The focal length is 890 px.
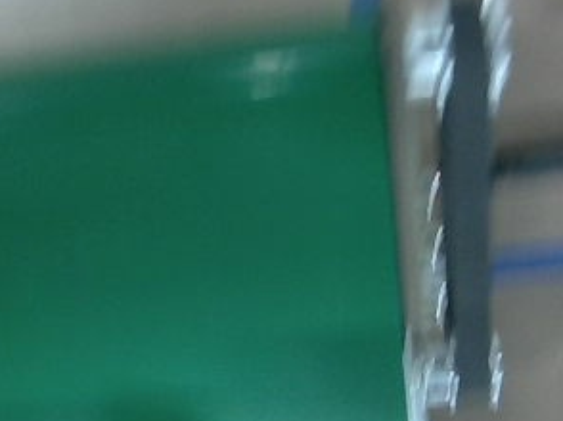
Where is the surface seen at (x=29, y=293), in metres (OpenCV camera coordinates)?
(-0.066, 0.022, 0.228)

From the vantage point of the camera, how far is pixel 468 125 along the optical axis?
0.216 meters

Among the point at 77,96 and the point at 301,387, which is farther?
the point at 301,387

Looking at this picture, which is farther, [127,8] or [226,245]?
[127,8]

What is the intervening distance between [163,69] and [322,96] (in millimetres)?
37

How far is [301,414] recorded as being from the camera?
23.9 centimetres

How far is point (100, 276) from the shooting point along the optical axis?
0.226m

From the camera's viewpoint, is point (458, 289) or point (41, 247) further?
point (458, 289)

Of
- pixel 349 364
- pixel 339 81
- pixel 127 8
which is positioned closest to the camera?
pixel 339 81

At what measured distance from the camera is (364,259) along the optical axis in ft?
0.725

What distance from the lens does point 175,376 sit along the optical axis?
236 mm

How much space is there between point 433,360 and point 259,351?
0.046 meters

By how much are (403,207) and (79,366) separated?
9.6cm

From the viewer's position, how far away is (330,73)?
204 mm

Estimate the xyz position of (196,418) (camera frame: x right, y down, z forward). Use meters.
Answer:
(-0.023, 0.057, 0.241)

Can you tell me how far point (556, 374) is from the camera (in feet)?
1.014

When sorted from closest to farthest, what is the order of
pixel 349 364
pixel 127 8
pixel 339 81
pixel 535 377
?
pixel 339 81 < pixel 349 364 < pixel 127 8 < pixel 535 377

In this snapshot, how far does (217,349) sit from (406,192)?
64 mm

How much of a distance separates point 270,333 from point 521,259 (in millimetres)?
105

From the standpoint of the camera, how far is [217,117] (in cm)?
20.9

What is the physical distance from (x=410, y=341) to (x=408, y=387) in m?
0.013

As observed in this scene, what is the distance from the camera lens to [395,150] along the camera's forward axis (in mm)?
211

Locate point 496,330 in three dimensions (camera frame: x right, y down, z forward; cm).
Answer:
(7.2, 4.0, 30.4)
